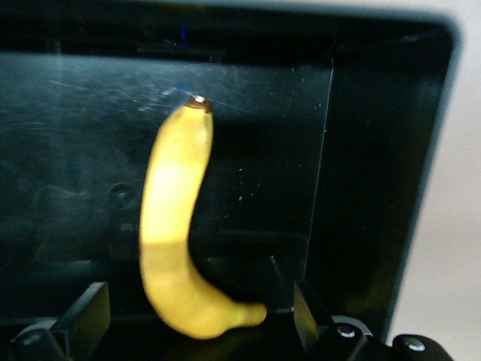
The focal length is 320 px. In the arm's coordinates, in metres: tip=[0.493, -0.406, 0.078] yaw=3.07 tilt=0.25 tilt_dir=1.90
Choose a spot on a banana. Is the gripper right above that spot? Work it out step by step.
Banana: pixel (186, 301)
Where the gripper would land: (198, 215)
Error right in the picture ≈ -0.012 m
Error up in the picture ≈ -0.051 m
Picture right, in the arm's axes = (cos(yaw), sin(yaw)) = (cos(3.07), sin(3.07)) = (-0.997, 0.072)
Picture up, in the arm's axes = (-sin(yaw), cos(yaw)) = (-0.072, -0.997)
Move = error right × picture right + error up × picture up = -0.012 × (-0.997, 0.072) + (-0.051) × (-0.072, -0.997) = (0.016, 0.050) m
Target = tip + move = (0.493, -0.406) + (0.016, 0.050) = (0.509, -0.356) m
Distance to move = √(0.016² + 0.050²) = 0.052 m
Lined up (within 0.02 m)? 0.052 ≥ 0.02, so no
